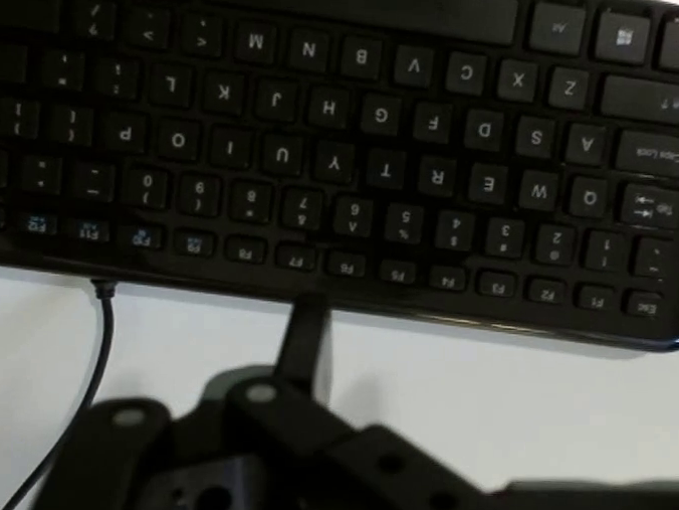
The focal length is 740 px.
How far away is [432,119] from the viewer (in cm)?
26.3

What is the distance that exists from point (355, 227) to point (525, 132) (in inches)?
2.80

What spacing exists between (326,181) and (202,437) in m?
0.165

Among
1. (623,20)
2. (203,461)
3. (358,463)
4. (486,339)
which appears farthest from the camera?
(486,339)

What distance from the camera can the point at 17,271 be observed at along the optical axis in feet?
0.997

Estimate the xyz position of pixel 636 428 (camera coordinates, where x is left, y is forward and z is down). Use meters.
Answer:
(-0.125, 0.305, 0.073)

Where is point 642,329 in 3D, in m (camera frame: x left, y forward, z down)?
(-0.115, 0.274, 0.028)

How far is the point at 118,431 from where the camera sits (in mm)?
106

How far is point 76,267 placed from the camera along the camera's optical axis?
28.2cm

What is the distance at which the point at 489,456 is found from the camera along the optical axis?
312 mm

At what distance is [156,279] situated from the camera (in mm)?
283

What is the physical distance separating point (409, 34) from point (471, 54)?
2.3cm

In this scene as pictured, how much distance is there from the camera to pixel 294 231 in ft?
0.907

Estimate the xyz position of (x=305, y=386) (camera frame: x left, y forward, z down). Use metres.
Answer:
(0.006, 0.126, 0.022)

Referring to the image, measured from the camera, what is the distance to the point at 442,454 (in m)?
0.313

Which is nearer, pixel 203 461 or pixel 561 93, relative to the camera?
pixel 203 461

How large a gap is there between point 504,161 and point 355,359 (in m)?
0.102

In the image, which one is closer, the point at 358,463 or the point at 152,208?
the point at 358,463

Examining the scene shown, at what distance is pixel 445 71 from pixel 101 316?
16.7cm

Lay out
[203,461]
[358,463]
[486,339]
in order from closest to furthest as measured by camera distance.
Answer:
[358,463] < [203,461] < [486,339]

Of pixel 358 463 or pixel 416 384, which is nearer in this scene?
pixel 358 463

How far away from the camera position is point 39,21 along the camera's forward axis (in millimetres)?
265

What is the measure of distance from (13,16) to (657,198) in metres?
0.239
